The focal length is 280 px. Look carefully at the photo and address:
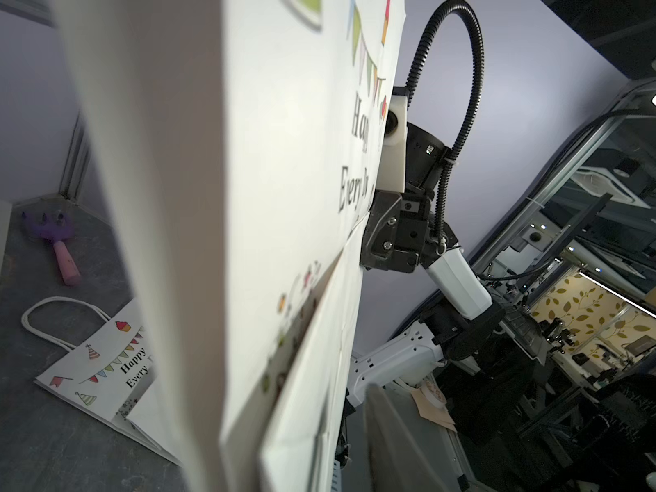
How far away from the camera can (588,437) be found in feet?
6.220

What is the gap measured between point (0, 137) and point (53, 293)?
11.74 inches

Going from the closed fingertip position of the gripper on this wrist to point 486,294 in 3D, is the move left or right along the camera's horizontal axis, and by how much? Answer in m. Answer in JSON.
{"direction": "right", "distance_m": 0.257}

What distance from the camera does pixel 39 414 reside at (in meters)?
0.354

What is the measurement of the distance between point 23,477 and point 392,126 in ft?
1.763

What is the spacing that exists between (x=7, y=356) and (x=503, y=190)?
1.003 metres

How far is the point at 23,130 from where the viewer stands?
0.518m

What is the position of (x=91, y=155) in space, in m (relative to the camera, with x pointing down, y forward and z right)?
(-0.216, 0.669, -0.603)

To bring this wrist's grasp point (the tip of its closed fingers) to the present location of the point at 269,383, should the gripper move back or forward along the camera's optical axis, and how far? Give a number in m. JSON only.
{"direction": "back", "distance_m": 0.032}

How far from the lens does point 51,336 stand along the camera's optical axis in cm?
42.8

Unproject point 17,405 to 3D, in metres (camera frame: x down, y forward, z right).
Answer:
(0.199, 0.348, -0.415)

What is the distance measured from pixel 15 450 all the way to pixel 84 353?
136 millimetres

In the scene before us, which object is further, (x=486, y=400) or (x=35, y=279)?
(x=486, y=400)

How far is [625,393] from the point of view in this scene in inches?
70.94

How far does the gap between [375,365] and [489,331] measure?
0.199m

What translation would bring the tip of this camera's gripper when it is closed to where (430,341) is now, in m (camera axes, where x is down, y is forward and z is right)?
(0.107, 0.401, 0.183)

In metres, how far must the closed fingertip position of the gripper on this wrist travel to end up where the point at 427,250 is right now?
0.276

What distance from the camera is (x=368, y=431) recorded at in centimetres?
8.5

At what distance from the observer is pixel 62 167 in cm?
65.0

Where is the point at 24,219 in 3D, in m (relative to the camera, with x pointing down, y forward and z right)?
(-0.051, 0.543, -0.635)

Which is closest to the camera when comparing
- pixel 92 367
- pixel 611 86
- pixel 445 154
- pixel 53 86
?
pixel 445 154

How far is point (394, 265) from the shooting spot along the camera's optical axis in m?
0.237

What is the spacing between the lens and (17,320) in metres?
0.417

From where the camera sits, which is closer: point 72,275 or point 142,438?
point 142,438

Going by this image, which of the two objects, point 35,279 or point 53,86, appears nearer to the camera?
point 35,279

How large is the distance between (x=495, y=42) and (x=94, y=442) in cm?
98.3

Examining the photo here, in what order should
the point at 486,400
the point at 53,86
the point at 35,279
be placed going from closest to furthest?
the point at 35,279 → the point at 53,86 → the point at 486,400
